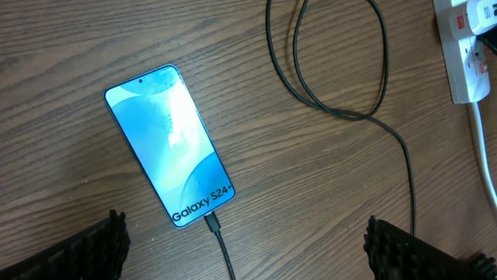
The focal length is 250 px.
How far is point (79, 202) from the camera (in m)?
0.239
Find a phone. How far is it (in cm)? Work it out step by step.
Location: (151, 105)
Opposite edges: (137, 77), (205, 214)
Apparent span = √((205 - 137)² + (214 - 77)²) = 153 px
True span ≈ 15.6 cm
Distance = focal length · true span / apparent span = 250 · 15.6 / 153 = 25.5 cm
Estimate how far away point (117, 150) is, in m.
0.248
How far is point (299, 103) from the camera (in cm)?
31.7
